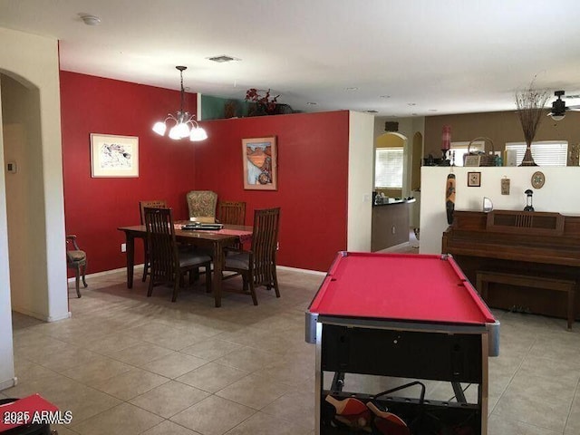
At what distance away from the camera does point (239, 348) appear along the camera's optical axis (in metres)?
3.78

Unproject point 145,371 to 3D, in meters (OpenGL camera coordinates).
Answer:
(-1.02, -1.08, -3.36)

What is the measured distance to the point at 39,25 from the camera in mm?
3850

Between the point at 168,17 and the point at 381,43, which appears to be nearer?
the point at 168,17

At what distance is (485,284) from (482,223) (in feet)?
2.05

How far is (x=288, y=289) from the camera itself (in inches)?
223

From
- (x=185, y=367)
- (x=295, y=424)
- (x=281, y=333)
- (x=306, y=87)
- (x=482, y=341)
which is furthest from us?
(x=306, y=87)

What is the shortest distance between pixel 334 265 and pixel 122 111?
448 centimetres

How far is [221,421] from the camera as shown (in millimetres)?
2682

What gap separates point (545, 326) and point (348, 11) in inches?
129

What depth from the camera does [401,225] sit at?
28.7ft

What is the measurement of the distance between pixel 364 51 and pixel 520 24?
143 cm

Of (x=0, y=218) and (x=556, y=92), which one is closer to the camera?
(x=0, y=218)

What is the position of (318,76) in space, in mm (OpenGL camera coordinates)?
(358, 1767, -5965)

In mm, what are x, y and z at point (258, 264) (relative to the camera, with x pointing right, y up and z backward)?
(-334, -499, -5082)

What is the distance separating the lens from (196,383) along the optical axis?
3.16 metres

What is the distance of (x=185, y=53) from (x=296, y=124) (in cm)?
207

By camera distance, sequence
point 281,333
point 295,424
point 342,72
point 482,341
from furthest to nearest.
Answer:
point 342,72 → point 281,333 → point 295,424 → point 482,341

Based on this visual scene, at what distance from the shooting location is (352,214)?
20.5 ft

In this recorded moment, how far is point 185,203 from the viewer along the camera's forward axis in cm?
745

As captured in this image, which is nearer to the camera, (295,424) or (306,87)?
(295,424)

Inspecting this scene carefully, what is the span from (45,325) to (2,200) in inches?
69.3

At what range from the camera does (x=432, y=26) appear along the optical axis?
3811 millimetres
